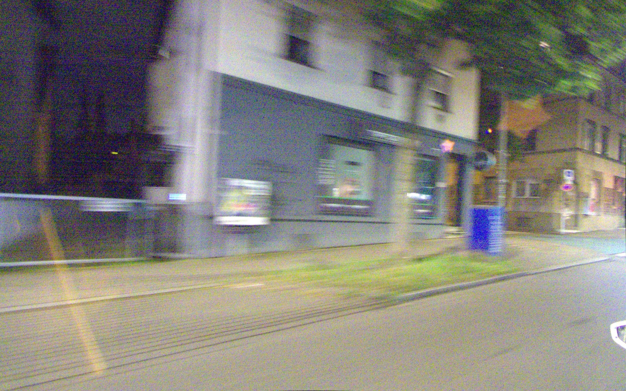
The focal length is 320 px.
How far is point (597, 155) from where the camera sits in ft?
71.2

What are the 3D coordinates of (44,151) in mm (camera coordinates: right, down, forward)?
(-25575, -4258, 30335)

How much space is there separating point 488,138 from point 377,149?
11.1 m

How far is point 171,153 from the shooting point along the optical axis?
1106cm

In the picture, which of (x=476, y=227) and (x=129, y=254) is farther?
(x=476, y=227)

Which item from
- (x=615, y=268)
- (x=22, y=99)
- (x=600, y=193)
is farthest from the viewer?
(x=600, y=193)

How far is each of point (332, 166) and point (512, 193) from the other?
18.8 metres

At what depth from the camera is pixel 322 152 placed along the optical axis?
9353 millimetres

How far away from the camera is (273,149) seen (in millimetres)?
8405

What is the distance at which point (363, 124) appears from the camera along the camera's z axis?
390 inches

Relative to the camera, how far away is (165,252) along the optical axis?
7615mm

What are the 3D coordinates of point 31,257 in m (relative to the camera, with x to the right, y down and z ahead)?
(-6.13, 1.23, 6.92)

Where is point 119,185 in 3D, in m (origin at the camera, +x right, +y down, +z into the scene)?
(-14.01, -0.87, 23.01)

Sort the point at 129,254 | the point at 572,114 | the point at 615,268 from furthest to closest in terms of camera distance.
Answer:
the point at 572,114 > the point at 615,268 > the point at 129,254

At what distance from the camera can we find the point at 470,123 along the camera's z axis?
515 inches

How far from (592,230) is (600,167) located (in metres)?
5.18

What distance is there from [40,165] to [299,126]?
31544 mm

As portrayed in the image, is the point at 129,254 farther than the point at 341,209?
No

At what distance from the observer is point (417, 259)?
746 cm

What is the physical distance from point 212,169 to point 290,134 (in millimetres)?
2327

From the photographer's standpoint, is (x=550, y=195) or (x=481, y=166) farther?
(x=550, y=195)

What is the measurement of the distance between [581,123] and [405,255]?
2071cm

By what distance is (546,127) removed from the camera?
2106 cm
